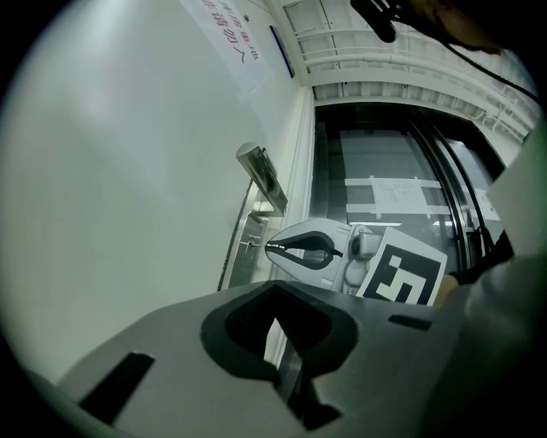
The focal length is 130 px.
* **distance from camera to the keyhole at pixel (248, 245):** 20 cm
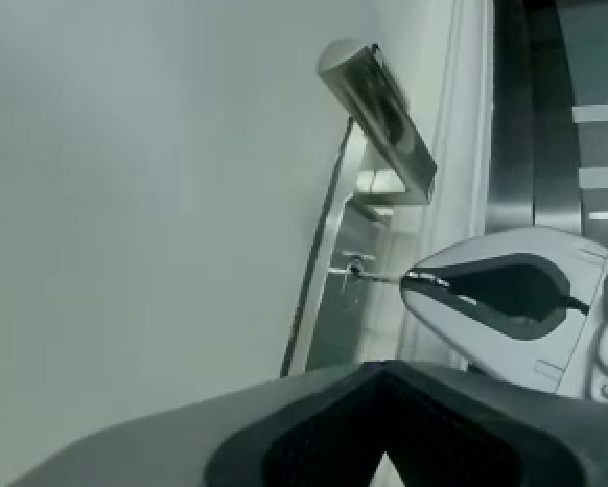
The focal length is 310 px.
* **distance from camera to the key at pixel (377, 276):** 24 cm
